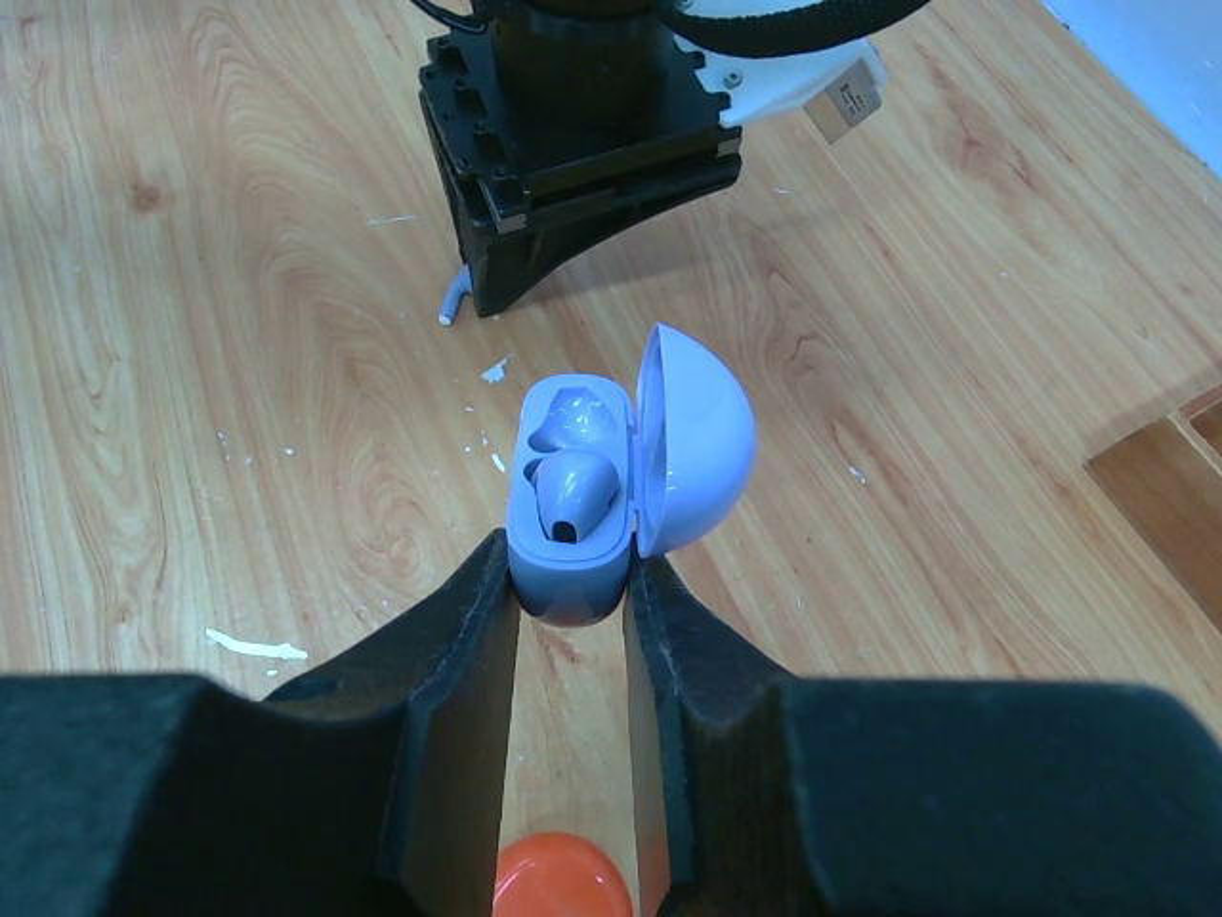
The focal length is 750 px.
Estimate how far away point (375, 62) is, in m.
0.39
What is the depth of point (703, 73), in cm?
24.8
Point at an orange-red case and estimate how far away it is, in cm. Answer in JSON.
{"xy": [562, 883], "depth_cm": 21.4}
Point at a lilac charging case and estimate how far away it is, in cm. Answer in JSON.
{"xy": [569, 585], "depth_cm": 11.5}
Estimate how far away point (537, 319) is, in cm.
32.7
